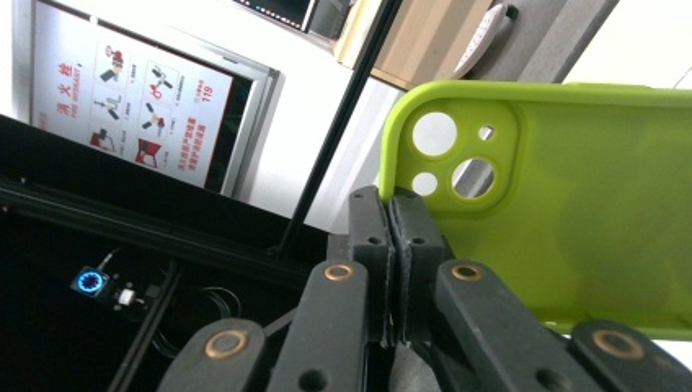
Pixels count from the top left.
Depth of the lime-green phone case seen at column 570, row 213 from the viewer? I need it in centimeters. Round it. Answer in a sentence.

The range from the camera to the lime-green phone case seen at column 570, row 213 is 10 cm.

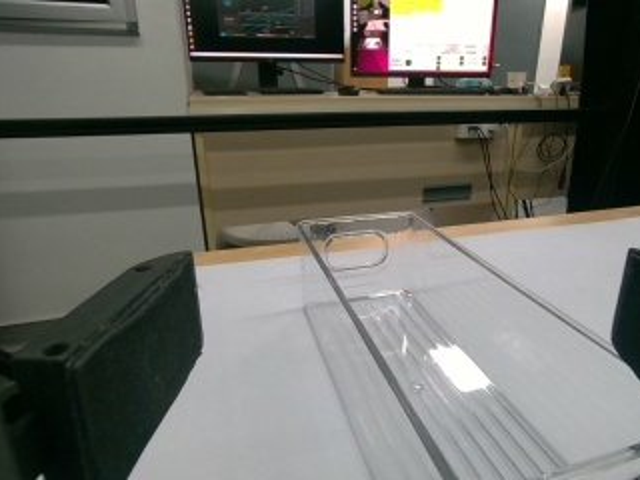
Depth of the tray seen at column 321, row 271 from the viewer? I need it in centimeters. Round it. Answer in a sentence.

The range from the camera to the tray seen at column 321, row 271 is 26 cm.

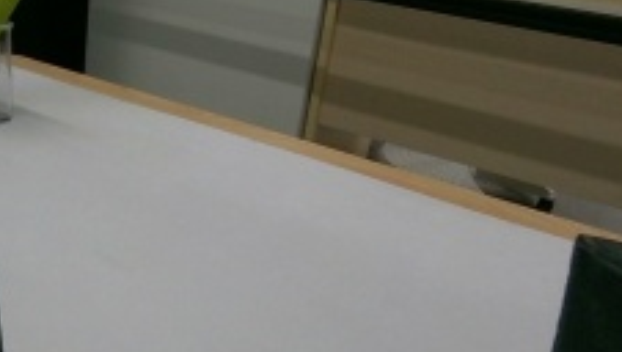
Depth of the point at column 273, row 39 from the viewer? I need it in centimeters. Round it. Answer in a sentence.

The range from the camera to the point at column 273, row 39 is 158 cm.

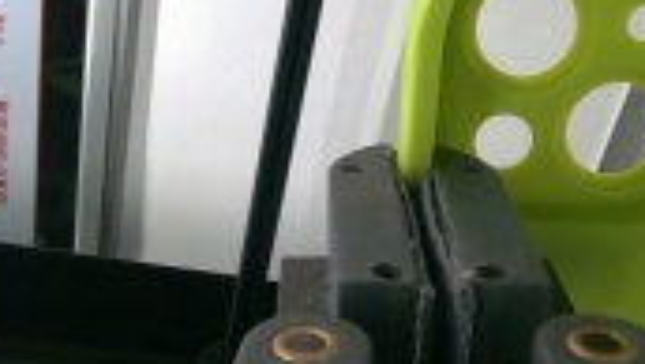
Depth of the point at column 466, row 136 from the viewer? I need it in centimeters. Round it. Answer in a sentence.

The range from the camera to the point at column 466, row 136 is 10 cm.

